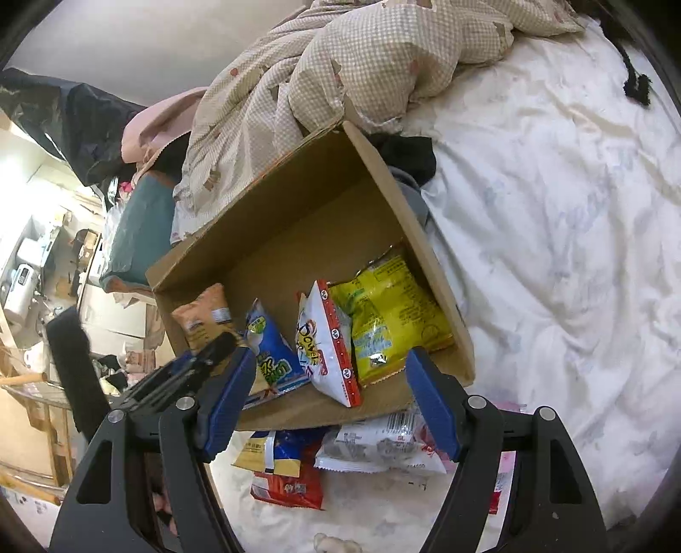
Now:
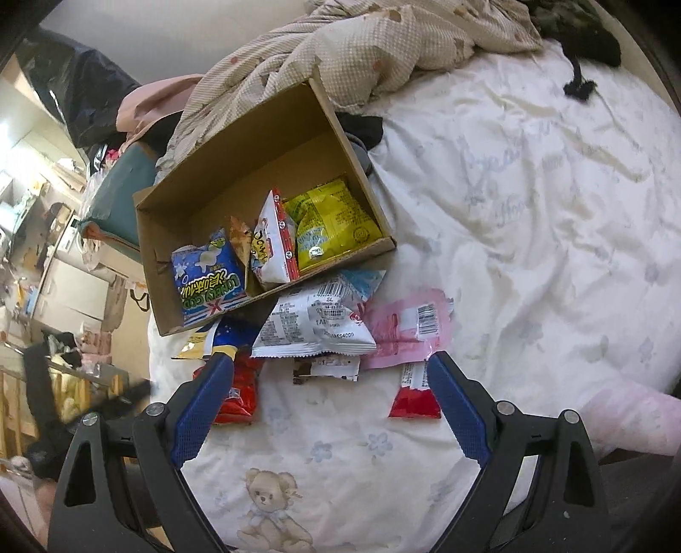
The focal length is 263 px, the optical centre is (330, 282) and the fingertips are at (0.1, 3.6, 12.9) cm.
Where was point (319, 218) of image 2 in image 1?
[378, 315]
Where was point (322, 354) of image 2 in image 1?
[390, 469]
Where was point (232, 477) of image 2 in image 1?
[300, 538]
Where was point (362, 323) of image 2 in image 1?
[434, 454]
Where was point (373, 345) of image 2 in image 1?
[444, 472]
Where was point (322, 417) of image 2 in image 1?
[388, 500]
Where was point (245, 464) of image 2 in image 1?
[312, 529]
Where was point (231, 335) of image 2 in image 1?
[291, 442]
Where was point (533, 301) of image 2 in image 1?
[606, 405]
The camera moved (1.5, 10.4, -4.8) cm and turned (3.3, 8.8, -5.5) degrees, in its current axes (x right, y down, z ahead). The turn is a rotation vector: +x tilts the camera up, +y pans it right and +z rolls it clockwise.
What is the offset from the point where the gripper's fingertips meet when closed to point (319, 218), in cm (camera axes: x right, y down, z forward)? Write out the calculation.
Match in image 1: (378, 315)
Lens distortion: small
Corrected for the turn = (378, 315) rotated by (-3.3, -8.8, 5.5) degrees = (333, 332)
Parallax in y = 332 − 218 = 114 px
Pixels from centre = 332 − 282 = 50 px
Depth = (focal length × move down − pixels from centre × move ahead) / parallax = (263 × 10.4 − 50 × (-4.8)) / 114 = (2735.2 − (-240)) / 114 = 2975.2 / 114 = 26.1 cm
Right of the camera = (x − centre x) × depth / focal length = (319 − 330) × 26.1 / 263 = -1.1 cm
Down from the camera = (y − centre y) × depth / focal length = (218 − 282) × 26.1 / 263 = -6.4 cm
From the fingertips = (right, down, depth) − fingertips = (-1.1, -6.4, 26.1) − (0.1, 3.6, 12.9) = (-1.2, -10.0, 13.2) cm
Between the fingers? no
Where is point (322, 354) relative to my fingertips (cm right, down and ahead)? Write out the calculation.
Match in image 1: (390, 469)
Lens distortion: too large to triangulate
Depth by eye ≈ 23.4 cm
Right of the camera ≈ -0.7 cm
Down from the camera ≈ 6.6 cm
From the fingertips = (right, down, depth) − fingertips = (-0.7, 6.6, 23.4) − (0.1, 3.6, 12.9) = (-0.8, 3.0, 10.5) cm
Between the fingers? no
